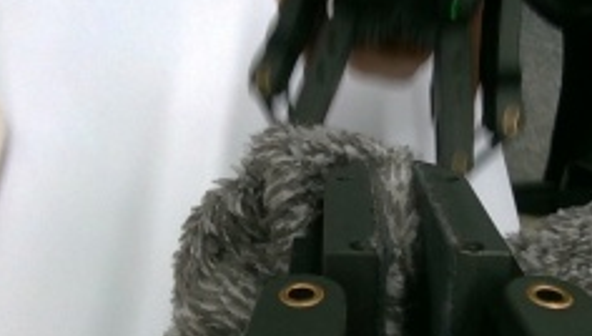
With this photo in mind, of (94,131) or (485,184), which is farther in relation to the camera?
(94,131)

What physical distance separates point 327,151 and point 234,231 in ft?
0.08

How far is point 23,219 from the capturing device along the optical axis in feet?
1.03

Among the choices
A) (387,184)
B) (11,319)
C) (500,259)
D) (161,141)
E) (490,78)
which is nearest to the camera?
(500,259)

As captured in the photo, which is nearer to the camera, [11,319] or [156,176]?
[11,319]

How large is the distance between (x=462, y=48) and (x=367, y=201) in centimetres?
10.5

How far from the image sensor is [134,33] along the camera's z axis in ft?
1.29

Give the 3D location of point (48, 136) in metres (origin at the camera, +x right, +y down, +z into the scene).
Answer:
(-0.150, -0.019, 0.348)

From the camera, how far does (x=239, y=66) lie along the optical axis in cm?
37.1

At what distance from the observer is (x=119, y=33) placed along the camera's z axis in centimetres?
39.5

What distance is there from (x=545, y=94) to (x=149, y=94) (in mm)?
1075

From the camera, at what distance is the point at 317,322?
0.06 metres

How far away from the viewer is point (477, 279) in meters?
0.07

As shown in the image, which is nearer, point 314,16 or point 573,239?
point 573,239

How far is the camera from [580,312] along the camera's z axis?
0.06 meters

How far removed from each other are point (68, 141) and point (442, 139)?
250 millimetres

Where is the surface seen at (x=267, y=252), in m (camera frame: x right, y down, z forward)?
(-0.005, 0.015, 0.101)

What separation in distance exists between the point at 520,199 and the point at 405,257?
17.71 inches

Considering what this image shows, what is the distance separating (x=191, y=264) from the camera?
0.10m

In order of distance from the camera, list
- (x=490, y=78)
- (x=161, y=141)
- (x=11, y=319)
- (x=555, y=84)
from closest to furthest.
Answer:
1. (x=490, y=78)
2. (x=11, y=319)
3. (x=161, y=141)
4. (x=555, y=84)

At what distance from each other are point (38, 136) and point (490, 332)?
0.33 m

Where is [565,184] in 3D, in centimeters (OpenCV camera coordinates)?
(26.1, 1.6, 50.5)

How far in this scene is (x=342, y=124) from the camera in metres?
0.34
